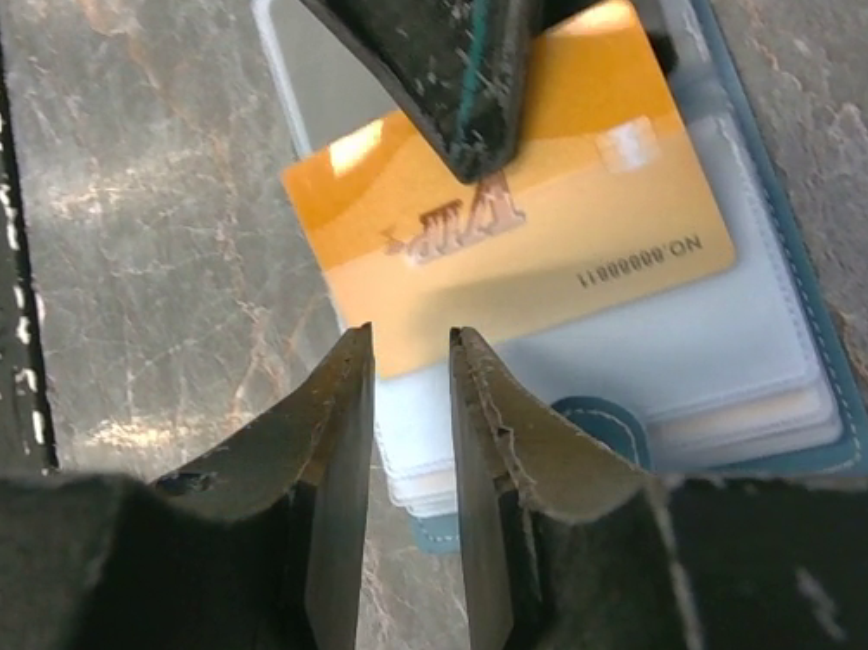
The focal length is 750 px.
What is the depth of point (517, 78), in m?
0.138
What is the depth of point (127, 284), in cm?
23.5
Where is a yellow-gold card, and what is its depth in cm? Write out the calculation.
Pixel: (505, 254)
Endpoints: (326, 279), (684, 126)
Size in the image = √((684 - 326)² + (279 - 126)²) = 389 px
True size ≈ 8.3 cm
Depth = focal length × true size / size in the image = 750 × 8.3 / 389 = 16.0 cm
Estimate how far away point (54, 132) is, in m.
0.249
